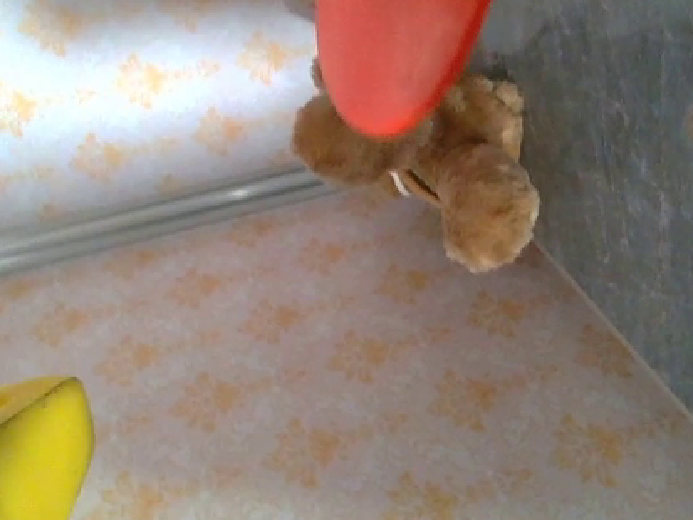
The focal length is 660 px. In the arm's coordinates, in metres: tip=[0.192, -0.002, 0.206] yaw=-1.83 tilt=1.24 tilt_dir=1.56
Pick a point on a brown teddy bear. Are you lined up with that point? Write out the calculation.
Brown teddy bear: at (442, 166)
Going straight down, the gripper lands: right of the image
Error right in the image ≈ -0.284 m
Error up in the image ≈ -0.212 m
Image right, in the arm's axes = (cos(yaw), sin(yaw)) = (cos(-1.83), sin(-1.83)) = (-0.256, -0.967)
Image up, in the arm's axes = (-sin(yaw), cos(yaw)) = (0.967, -0.256)
Move = error right · image right + error up · image up = -0.284 · (-0.256, -0.967) + (-0.212) · (0.967, -0.256) = (-0.132, 0.329) m
New position = tip + move = (0.192, -0.002) + (-0.132, 0.329) = (0.060, 0.327) m
Distance to move = √((-0.132)² + 0.329²) = 0.354 m
Lined up (within 0.02 m)? 0.354 ≥ 0.02, so no
